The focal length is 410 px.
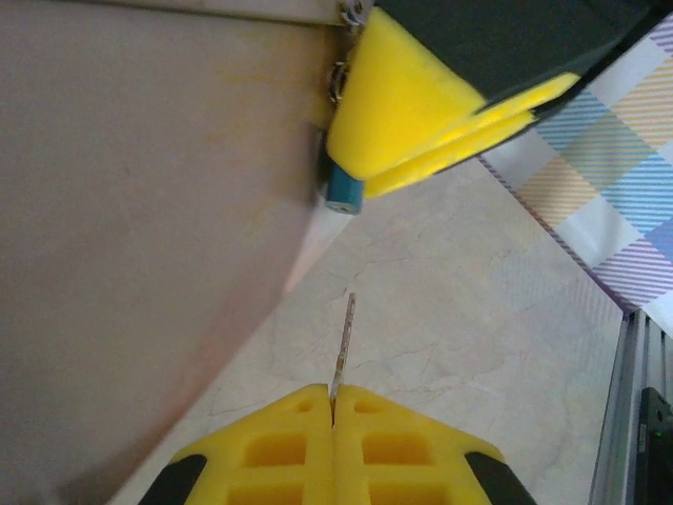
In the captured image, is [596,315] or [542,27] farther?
[596,315]

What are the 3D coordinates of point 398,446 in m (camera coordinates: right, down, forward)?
(0.012, 0.034, 0.073)

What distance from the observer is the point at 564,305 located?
0.50 m

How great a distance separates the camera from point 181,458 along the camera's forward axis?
0.209 feet

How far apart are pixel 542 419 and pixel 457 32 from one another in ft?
1.13

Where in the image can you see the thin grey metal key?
(346,335)

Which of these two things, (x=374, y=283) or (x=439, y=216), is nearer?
(x=374, y=283)

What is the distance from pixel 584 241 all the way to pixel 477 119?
0.68 m

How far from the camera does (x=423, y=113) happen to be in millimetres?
97

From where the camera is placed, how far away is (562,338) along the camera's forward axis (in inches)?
17.59

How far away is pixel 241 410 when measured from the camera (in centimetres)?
21.4

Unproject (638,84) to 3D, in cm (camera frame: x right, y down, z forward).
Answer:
(43.4, -23.8, 57.6)

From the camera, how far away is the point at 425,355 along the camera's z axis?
1.032 ft

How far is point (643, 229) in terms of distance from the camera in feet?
2.02

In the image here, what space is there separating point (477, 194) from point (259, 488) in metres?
0.57

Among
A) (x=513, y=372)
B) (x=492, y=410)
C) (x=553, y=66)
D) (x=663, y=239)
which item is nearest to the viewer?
(x=553, y=66)

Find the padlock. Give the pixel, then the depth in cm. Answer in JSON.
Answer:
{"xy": [344, 193], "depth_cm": 11.6}

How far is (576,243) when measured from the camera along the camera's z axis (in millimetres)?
674
